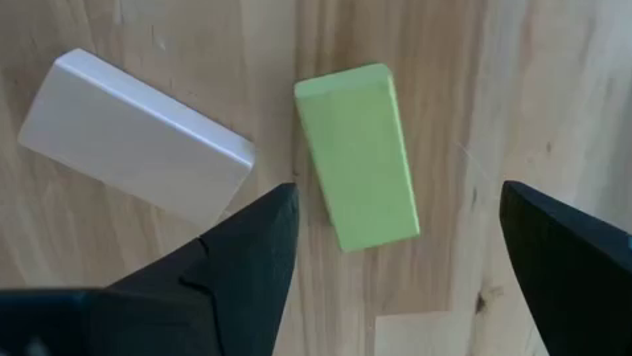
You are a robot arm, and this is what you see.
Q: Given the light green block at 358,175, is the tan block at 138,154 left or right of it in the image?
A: left
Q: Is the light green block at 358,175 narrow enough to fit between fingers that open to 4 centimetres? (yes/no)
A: yes
